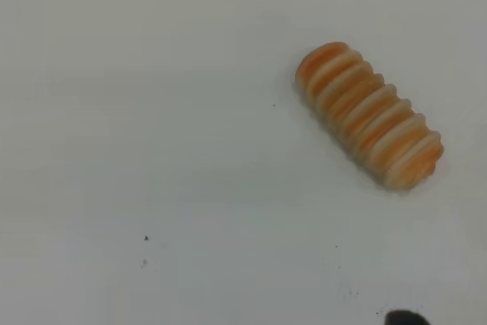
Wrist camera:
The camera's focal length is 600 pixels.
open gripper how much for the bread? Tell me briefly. The width of the bread is 6cm.
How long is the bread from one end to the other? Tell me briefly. End to end, the bread spans about 14cm.
